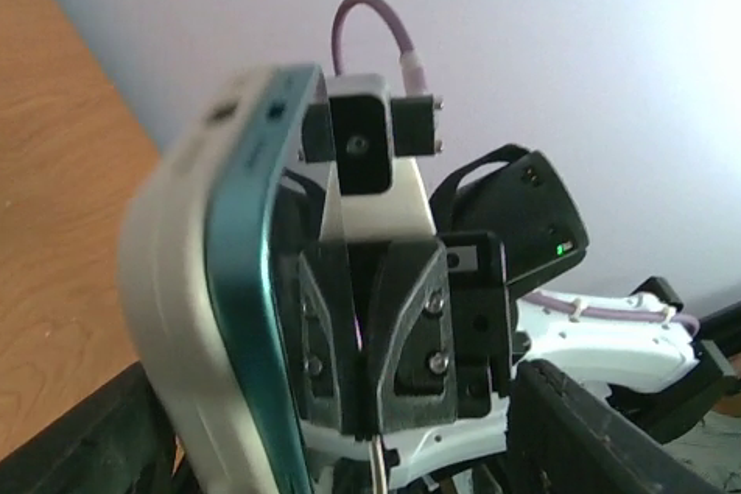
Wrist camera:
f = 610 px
> The phone @ (201, 285) is how far from the camera?
2.5 inches.
> Move the end effector until it points at the phone @ (201, 285) — how far in each direction, sideways and vertical?
Left 0.6 inches, up 1.3 inches.
